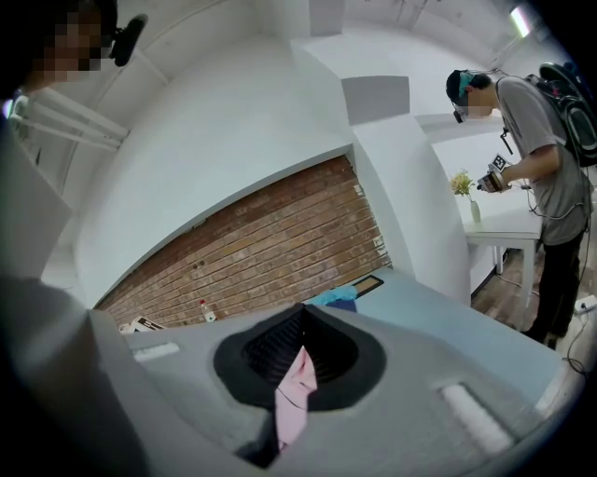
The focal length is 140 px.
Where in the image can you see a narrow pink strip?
(297,381)

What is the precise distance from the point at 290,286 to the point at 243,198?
56.5 cm

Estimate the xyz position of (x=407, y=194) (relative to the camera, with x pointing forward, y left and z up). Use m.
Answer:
(0.523, -0.473, 0.179)

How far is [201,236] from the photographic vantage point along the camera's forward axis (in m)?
0.781

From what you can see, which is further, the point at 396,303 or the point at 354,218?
the point at 354,218

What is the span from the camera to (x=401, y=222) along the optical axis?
0.531 m

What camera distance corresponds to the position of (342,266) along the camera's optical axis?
0.743m

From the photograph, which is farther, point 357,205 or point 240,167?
point 357,205

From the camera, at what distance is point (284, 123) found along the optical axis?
603 mm

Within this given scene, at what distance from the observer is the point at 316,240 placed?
74.8 cm

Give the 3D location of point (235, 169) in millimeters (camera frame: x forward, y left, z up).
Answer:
(621, 318, 323)

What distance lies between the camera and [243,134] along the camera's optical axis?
0.614 m

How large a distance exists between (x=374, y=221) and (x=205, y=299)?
1167 mm

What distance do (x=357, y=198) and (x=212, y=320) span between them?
44.40 inches

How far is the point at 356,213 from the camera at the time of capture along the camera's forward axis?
0.731 meters

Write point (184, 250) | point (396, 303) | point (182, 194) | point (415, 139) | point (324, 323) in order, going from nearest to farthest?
point (324, 323) → point (396, 303) → point (415, 139) → point (182, 194) → point (184, 250)

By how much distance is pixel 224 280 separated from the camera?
782 millimetres

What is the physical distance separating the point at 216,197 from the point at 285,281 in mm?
578
